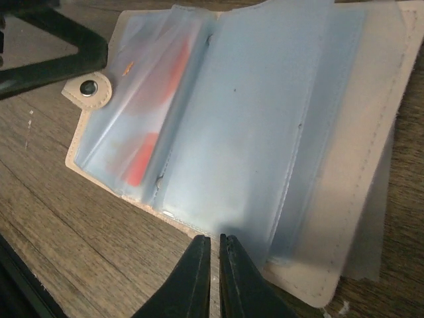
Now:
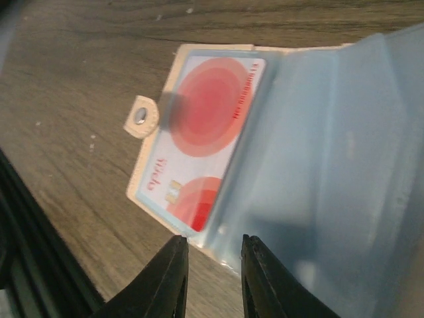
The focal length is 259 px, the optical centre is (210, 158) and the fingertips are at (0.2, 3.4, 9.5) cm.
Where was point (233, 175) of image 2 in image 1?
[172, 128]
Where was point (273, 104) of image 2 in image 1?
[208, 59]
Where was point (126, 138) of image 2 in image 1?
[69, 112]
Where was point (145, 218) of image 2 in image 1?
[87, 193]
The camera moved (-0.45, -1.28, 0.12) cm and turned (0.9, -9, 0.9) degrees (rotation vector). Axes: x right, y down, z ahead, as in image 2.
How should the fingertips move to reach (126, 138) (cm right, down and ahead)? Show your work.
Same point in image 1: (69, 112)
Lens distortion: small
Corrected for the turn = (69, 112) rotated by (-0.9, 9, -0.9) degrees = (118, 121)
Shift in y = 121 - 138 = -17 px
Pixels from centre = 121 - 158 = -37 px
Depth = (focal length · move down - pixels from centre · move ahead) / shift = (259 · (-1.28) - (-37) · 0.12) / (-17) = (-331.52 - (-4.44)) / (-17) = -327.08 / (-17) = 19.2 cm
Right of the camera = (x - centre x) · depth / focal length = (126 - 210) · 19.2 / 259 = -6.2 cm
Down from the camera = (y - centre y) · depth / focal length = (138 - 158) · 19.2 / 259 = -1.5 cm
From the fingertips = (right, down, depth) - fingertips = (-6.2, -1.5, 19.2) - (0.2, 3.4, 9.5) = (-6.4, -4.9, 9.7) cm
Would closing now pinch that exact spot? no
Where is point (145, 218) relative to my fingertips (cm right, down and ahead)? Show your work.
Same point in image 1: (87, 193)
Lens distortion: small
Corrected for the turn = (87, 193) rotated by (-0.9, 9, -0.9) degrees = (134, 197)
Shift in y = 197 - 218 = -21 px
Pixels from centre = 197 - 158 = 39 px
Depth = (focal length · move down - pixels from centre · move ahead) / shift = (259 · (-1.28) - 39 · 0.12) / (-21) = (-331.52 - 4.68) / (-21) = -336.2 / (-21) = 16.0 cm
Right of the camera = (x - centre x) · depth / focal length = (145 - 210) · 16.0 / 259 = -4.0 cm
Down from the camera = (y - centre y) · depth / focal length = (218 - 158) · 16.0 / 259 = 3.7 cm
From the fingertips = (right, down, depth) - fingertips = (-4.0, 3.7, 16.0) - (0.2, 3.4, 9.5) = (-4.2, 0.3, 6.5) cm
Would closing now pinch that exact spot? no
